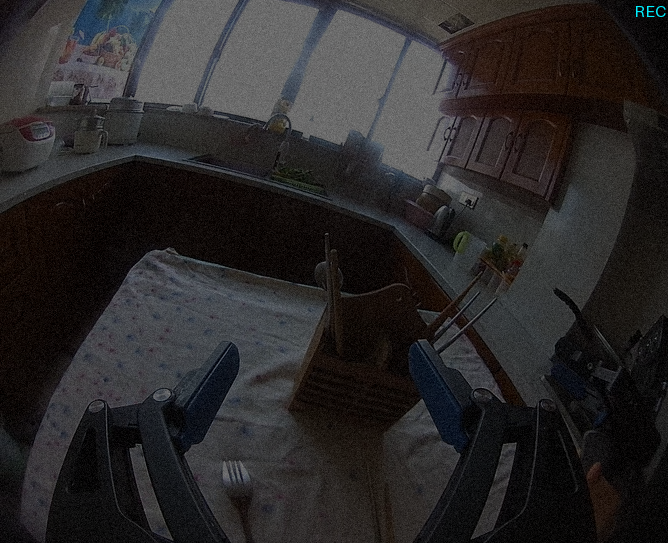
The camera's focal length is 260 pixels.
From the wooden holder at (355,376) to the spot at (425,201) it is 62.0 inches.
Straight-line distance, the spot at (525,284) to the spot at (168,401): 43.5 inches.
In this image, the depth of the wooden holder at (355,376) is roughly 10.1 inches.
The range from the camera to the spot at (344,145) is 58.5 inches.
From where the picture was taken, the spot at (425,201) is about 61.5 inches away.
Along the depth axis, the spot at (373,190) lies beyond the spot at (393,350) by 50.6 inches.
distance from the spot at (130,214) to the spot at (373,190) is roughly 58.5 inches
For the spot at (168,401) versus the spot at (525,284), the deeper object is the spot at (525,284).
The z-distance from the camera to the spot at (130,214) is 43.5 inches.
